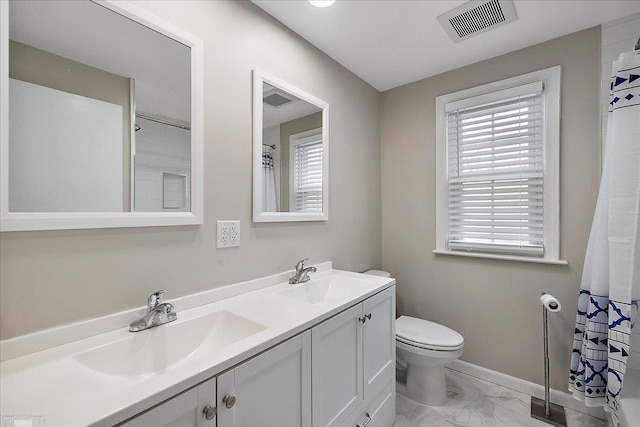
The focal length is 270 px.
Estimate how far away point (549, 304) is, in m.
1.65
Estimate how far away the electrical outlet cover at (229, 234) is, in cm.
137.9
